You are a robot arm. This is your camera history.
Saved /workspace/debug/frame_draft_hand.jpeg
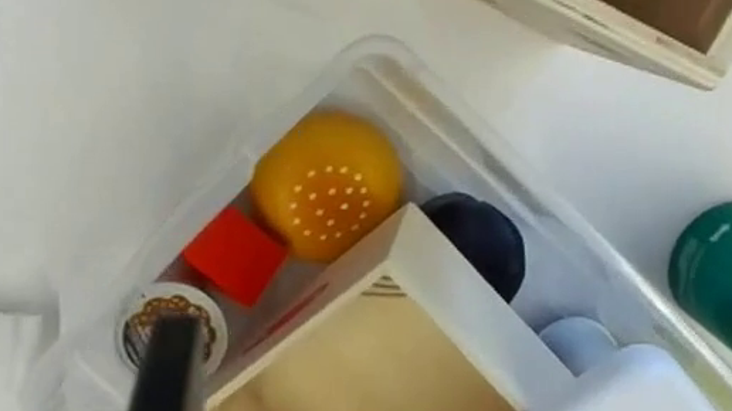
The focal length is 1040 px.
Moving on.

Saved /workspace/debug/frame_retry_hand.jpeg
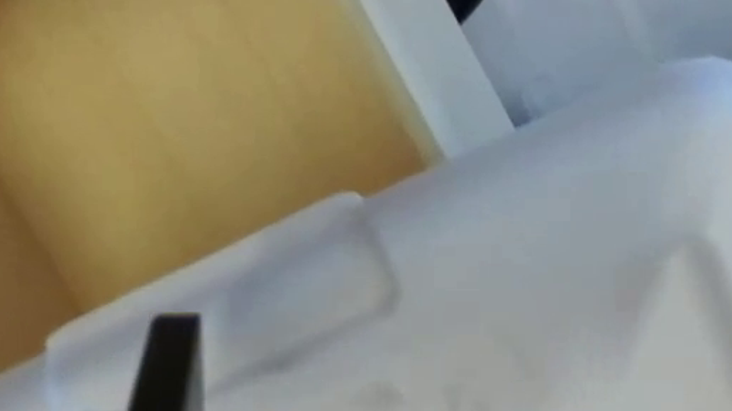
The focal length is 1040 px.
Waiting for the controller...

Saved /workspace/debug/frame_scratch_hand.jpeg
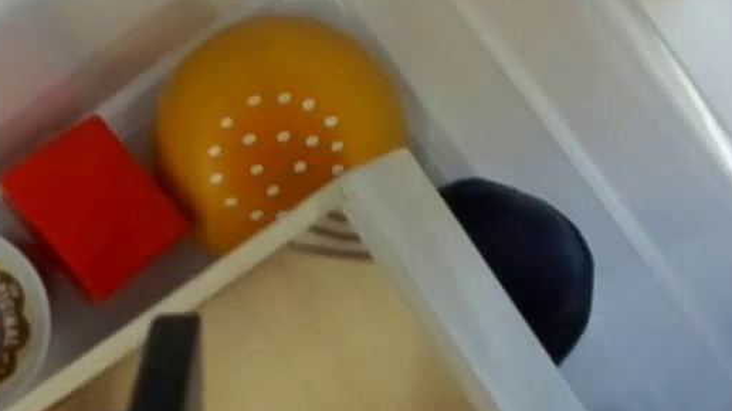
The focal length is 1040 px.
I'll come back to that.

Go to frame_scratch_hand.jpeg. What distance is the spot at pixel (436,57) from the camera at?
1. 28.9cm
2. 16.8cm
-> 1
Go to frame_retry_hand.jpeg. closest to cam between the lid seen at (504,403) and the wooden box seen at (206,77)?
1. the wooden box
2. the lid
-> 2
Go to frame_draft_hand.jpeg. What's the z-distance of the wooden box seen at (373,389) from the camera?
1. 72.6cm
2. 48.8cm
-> 2
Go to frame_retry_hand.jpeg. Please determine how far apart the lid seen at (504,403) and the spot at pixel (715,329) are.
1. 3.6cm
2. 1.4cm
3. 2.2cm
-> 1
